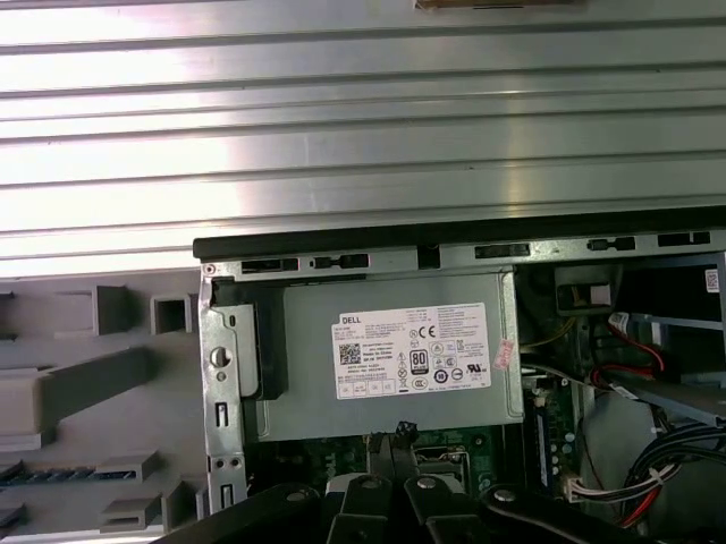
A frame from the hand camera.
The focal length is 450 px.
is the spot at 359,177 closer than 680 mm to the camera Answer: Yes
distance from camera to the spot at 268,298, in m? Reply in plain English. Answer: The depth of the spot at 268,298 is 0.217 m.
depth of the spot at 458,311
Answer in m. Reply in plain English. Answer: From the lens, the spot at 458,311 is about 0.224 m away.
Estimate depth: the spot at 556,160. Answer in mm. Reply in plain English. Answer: The estimated depth of the spot at 556,160 from the camera is 389 mm.
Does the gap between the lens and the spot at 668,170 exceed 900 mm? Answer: No
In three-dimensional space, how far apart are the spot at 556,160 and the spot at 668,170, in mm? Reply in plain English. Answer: The segment joining the spot at 556,160 and the spot at 668,170 has a length of 100 mm.
